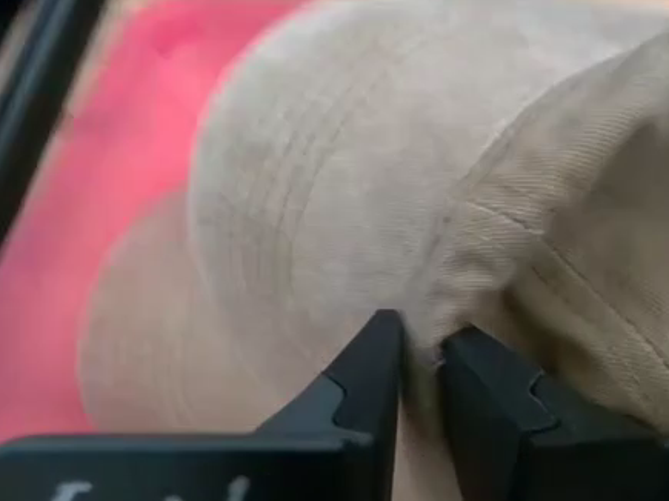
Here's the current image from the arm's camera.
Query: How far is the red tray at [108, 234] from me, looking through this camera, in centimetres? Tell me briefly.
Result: The red tray at [108, 234] sits 21.7 cm from the camera.
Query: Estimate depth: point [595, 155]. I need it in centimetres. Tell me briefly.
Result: The distance from the camera to point [595, 155] is 9.8 cm.
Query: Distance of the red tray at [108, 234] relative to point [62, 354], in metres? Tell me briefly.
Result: Between point [62, 354] and the red tray at [108, 234], the distance is 0.051 m.
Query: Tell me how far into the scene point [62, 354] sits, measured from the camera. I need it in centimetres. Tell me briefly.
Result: Measured from the camera, point [62, 354] is 20.3 cm away.
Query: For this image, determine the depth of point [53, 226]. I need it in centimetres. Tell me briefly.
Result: Relative to the camera, point [53, 226] sits at a depth of 22.5 cm.
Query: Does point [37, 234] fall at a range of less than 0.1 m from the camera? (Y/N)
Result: N.
